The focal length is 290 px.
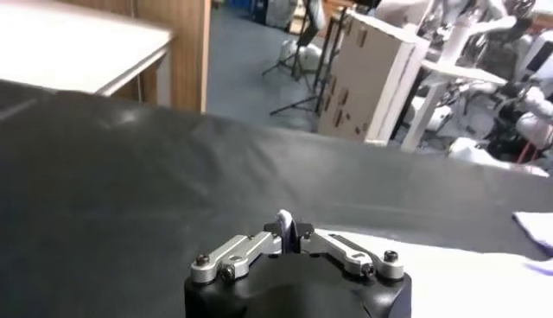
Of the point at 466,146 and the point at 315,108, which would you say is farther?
the point at 315,108

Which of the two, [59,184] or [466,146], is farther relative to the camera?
[466,146]

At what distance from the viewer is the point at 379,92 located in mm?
1152

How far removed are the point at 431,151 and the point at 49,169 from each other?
2.58m

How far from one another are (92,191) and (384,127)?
45.54 inches

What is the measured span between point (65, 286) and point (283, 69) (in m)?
3.51

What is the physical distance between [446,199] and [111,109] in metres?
0.48

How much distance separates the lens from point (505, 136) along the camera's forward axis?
186.2cm

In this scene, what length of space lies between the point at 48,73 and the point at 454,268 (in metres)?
0.65

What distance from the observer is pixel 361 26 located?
1387mm

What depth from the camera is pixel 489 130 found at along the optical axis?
9.972 ft

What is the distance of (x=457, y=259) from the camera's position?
0.28 metres

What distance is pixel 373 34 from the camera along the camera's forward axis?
125.2 cm

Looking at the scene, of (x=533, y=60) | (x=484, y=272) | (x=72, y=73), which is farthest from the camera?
(x=533, y=60)

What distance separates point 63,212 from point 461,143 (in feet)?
7.46

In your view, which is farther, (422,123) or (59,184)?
(422,123)

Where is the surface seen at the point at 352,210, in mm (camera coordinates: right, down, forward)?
(87, 58, 326)

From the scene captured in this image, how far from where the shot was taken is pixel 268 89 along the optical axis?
284.0 centimetres

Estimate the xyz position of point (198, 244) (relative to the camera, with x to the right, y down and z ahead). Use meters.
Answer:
(-0.069, 0.074, 0.248)

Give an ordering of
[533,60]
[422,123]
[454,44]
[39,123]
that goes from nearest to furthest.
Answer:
1. [39,123]
2. [454,44]
3. [422,123]
4. [533,60]

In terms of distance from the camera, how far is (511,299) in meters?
0.25

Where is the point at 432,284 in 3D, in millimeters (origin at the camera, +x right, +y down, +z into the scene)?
(136, 109, 247)

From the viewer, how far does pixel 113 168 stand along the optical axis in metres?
0.30
